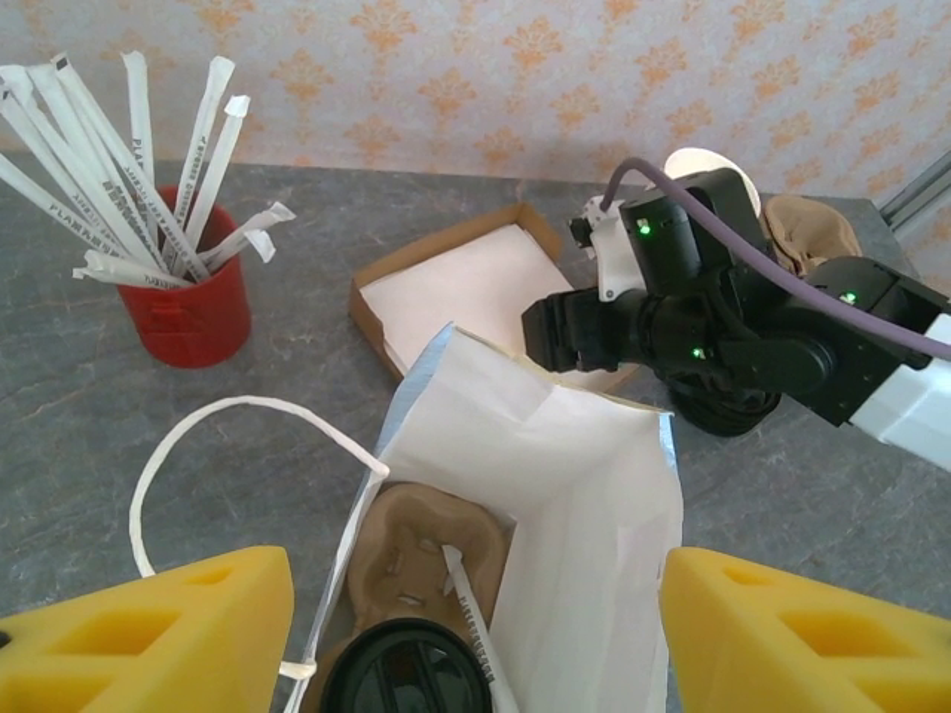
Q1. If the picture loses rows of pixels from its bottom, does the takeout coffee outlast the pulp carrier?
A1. no

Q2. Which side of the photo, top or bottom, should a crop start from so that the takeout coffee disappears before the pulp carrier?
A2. bottom

